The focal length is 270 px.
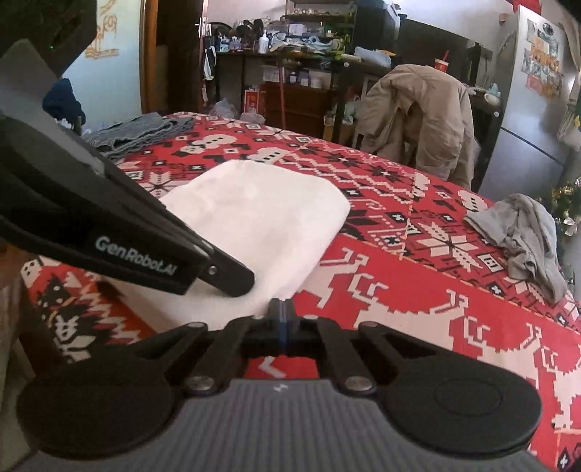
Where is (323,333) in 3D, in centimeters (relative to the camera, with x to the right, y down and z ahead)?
(1.5, 3.2, 8.6)

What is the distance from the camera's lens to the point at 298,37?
1.61 meters

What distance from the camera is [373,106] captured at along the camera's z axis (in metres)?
1.01

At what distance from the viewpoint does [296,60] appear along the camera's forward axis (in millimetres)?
1604

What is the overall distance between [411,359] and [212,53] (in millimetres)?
2350

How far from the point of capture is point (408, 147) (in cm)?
108.7

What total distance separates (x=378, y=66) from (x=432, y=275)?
1.49 m

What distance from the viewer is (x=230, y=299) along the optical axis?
0.523 feet

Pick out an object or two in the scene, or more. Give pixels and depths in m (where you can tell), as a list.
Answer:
- folded white cloth (261, 218): 0.220 m
- crumpled grey garment (522, 232)
- red patterned tablecloth (418, 291): 0.221 m
- beige jacket (418, 112): 0.918 m

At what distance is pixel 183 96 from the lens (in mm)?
2126

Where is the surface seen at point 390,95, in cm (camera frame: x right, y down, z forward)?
(47.1, -60.6, 95.4)

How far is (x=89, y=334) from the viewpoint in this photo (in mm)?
155

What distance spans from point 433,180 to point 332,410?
52.2 cm

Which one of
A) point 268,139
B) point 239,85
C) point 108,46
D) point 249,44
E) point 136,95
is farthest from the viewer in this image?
point 239,85

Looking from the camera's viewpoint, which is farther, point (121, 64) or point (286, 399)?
point (121, 64)

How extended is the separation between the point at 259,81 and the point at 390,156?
1.59 m

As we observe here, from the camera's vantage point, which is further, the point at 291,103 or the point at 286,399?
the point at 291,103

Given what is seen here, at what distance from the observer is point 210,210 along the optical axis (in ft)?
0.74
